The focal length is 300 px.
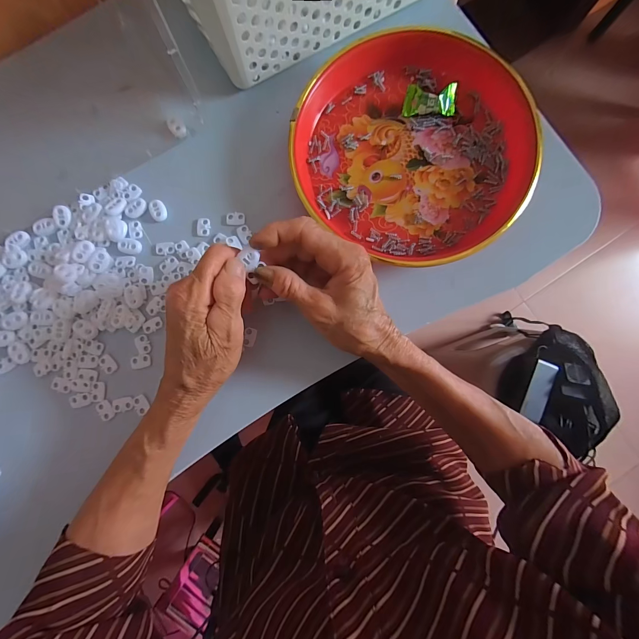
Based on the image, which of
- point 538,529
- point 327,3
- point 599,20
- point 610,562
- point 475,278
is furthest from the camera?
point 599,20

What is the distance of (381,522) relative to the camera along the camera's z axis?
0.29 m

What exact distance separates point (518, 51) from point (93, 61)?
1.85 m

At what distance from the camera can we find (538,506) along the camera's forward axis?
0.787 feet

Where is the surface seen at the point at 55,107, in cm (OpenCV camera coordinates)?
(-26.7, -21.5, 30.7)

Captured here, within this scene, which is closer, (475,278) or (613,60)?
(475,278)

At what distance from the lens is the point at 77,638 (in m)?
0.21

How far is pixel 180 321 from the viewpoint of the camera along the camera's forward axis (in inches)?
8.12

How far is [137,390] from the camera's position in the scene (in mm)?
286

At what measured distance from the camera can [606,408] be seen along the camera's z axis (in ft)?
1.93

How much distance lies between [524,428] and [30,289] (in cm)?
45.9

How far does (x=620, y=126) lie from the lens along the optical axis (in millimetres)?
1093

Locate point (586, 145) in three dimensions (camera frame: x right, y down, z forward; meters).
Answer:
(1.046, -0.684, 1.189)

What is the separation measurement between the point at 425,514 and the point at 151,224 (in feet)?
1.29

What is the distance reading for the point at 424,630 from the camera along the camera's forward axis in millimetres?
190

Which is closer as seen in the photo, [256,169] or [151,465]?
[151,465]

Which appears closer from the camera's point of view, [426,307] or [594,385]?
[426,307]

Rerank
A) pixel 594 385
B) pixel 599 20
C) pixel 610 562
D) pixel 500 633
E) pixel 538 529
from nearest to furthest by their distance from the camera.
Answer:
pixel 500 633 → pixel 610 562 → pixel 538 529 → pixel 594 385 → pixel 599 20

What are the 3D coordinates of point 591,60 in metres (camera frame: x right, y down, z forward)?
(1.109, -1.056, 1.234)

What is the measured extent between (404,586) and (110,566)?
21.6cm

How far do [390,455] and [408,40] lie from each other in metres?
0.45

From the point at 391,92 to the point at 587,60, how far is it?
1.62m

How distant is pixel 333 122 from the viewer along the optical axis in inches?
11.90
